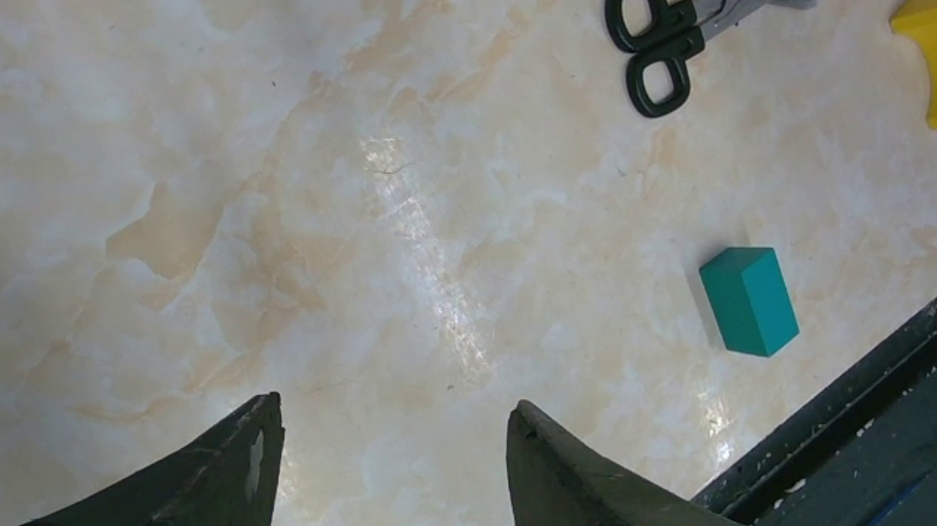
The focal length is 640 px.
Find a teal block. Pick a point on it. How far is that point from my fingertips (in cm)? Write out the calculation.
Where the fingertips would meet: pixel (388, 417), depth ~ 14.9 cm
Teal block: pixel (749, 298), depth ~ 30.5 cm
Forward = object depth - fingertip depth = 30.5 - 14.9 = 15.6 cm
Right of the fingertips ~ 17.4 cm
Down from the fingertips ~ -3.7 cm
Distance = sqrt(forward**2 + right**2 + down**2) = sqrt(15.6**2 + 17.4**2 + (-3.7)**2) = 23.7 cm
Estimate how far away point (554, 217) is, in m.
0.286
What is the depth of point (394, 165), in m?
0.254
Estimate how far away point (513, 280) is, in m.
0.282
